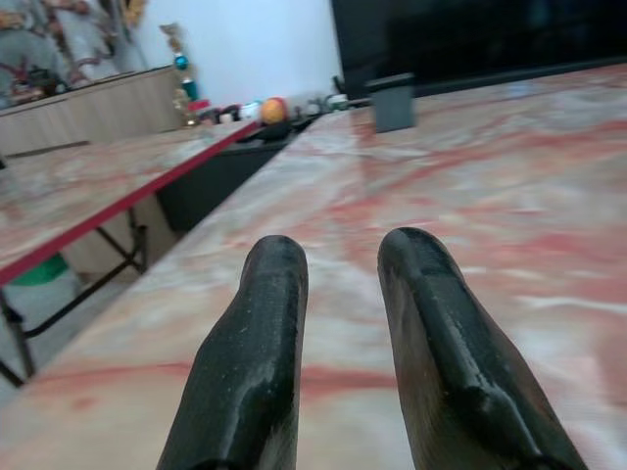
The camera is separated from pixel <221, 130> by 97 centimetres.
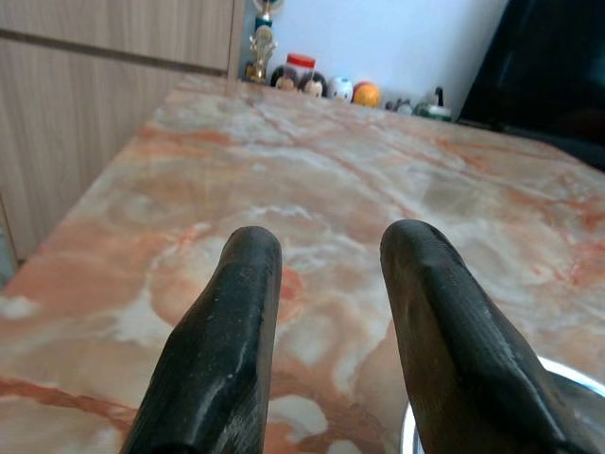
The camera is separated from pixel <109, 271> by 25 centimetres.
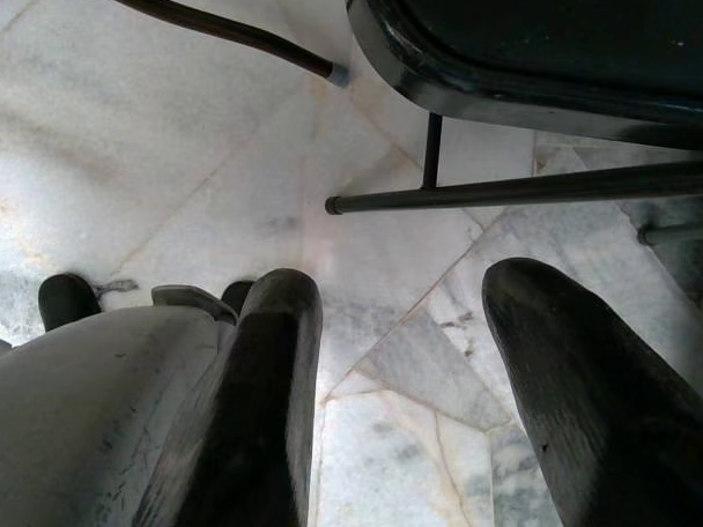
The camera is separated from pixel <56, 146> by 60 centimetres.
